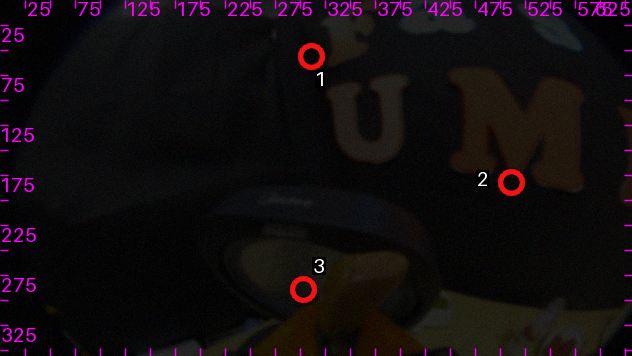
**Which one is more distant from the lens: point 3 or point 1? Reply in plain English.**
Of the two, point 3 and point 1, the farther is point 1.

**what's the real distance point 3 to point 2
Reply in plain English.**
Straight-line distance, point 3 to point 2: 52.6cm.

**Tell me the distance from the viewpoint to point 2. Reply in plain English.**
The depth of point 2 is 37.2cm.

